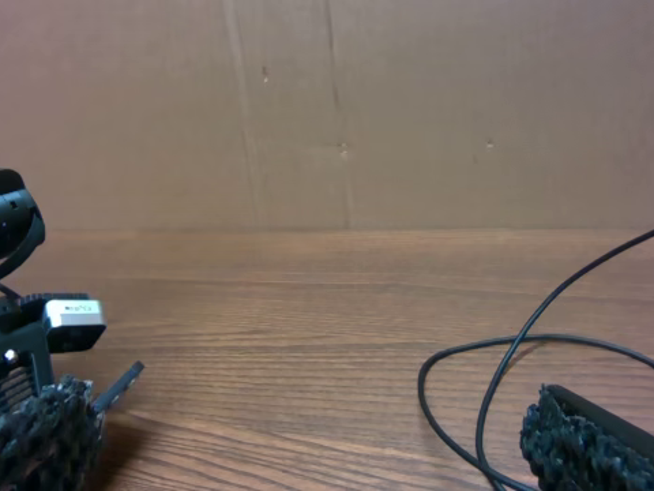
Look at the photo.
Taking 0.32 metres as the threshold, is the point at 556,217 beyond it from the camera?
A: Yes
B: No
Answer: A
Taking 0.1 metres as the threshold, is the point at 335,420 beyond it from the camera?
A: Yes
B: No
Answer: A
Taking 0.9 metres as the threshold, is the point at 425,57 beyond it from the camera?
A: Yes
B: No
Answer: B
Taking 1 metre as the threshold, is the point at 620,205 beyond it from the camera?
A: No
B: Yes
Answer: A
